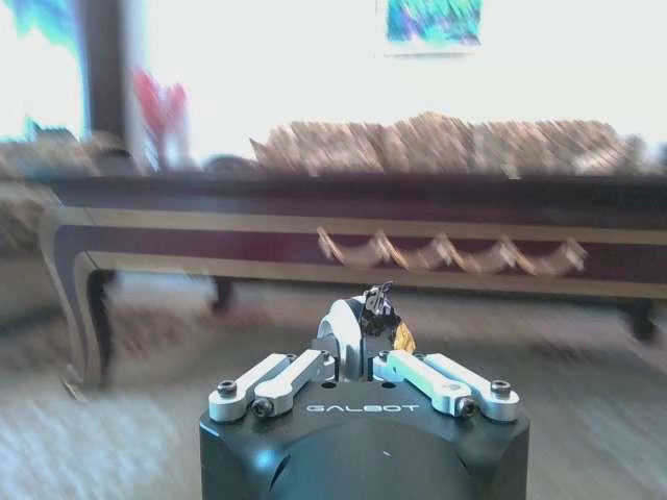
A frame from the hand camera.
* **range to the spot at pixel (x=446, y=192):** 73.6cm
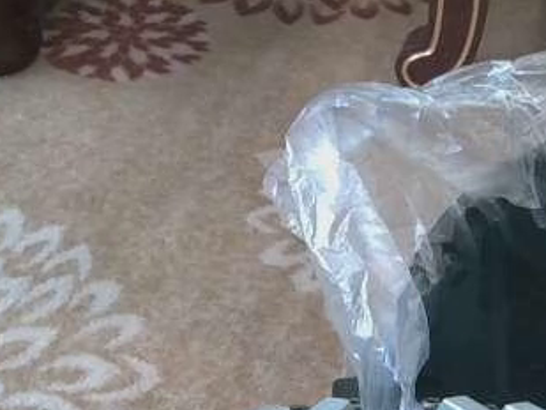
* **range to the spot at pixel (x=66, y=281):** 67.0cm
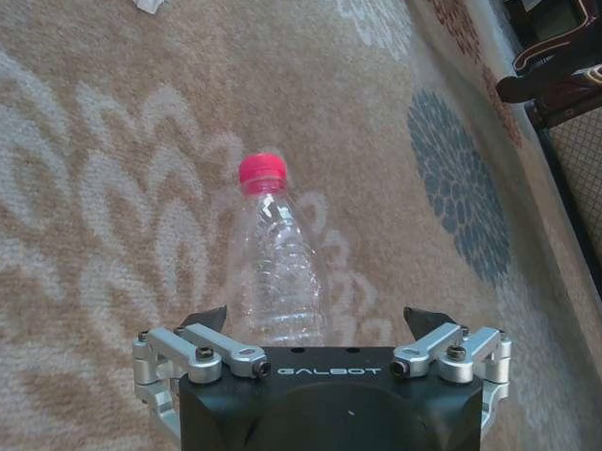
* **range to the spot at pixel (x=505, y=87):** 130.3cm
